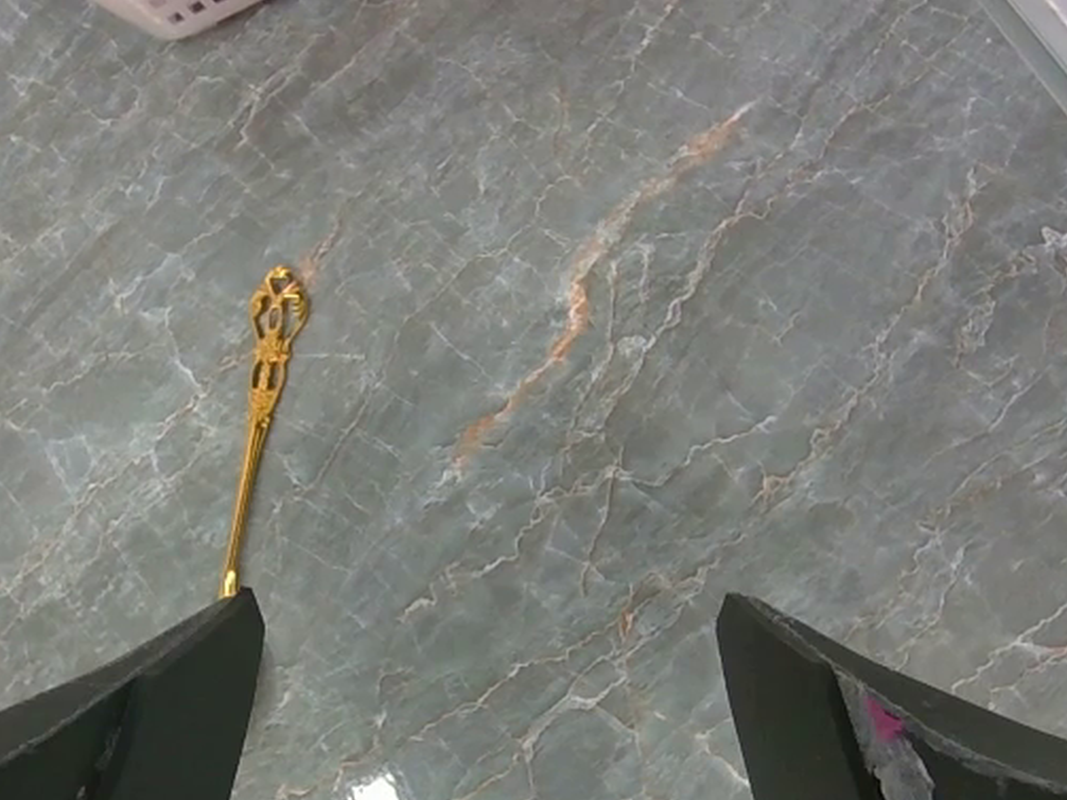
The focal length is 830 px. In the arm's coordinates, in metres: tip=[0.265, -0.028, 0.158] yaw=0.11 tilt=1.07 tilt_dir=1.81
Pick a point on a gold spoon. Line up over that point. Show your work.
Gold spoon: at (278, 308)
Going straight down, the gripper lands at: (589, 642)
Gap right in the image ≈ -0.120 m
Gap up in the image ≈ 0.135 m
Image right, in the arm's axes = (cos(yaw), sin(yaw)) = (cos(0.11), sin(0.11)) = (0.994, 0.110)
Image up, in the arm's axes = (-sin(yaw), cos(yaw)) = (-0.110, 0.994)
Move = gap right · image right + gap up · image up = -0.120 · (0.994, 0.110) + 0.135 · (-0.110, 0.994) = (-0.134, 0.121) m
New position = tip + move = (0.265, -0.028) + (-0.134, 0.121) = (0.131, 0.093) m
Length of the move = √((-0.134)² + 0.121²) = 0.181 m
Lined up already (within 0.02 m)? 0.181 ≥ 0.02, so no
